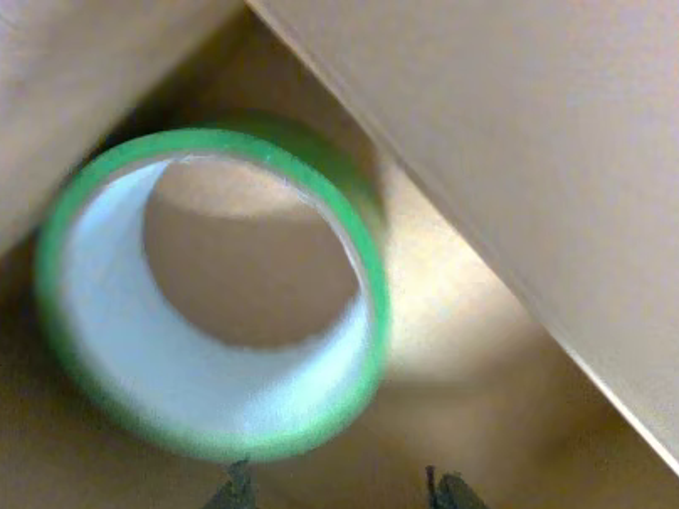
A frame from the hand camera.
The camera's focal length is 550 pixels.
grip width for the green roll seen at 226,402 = 8.9 cm.
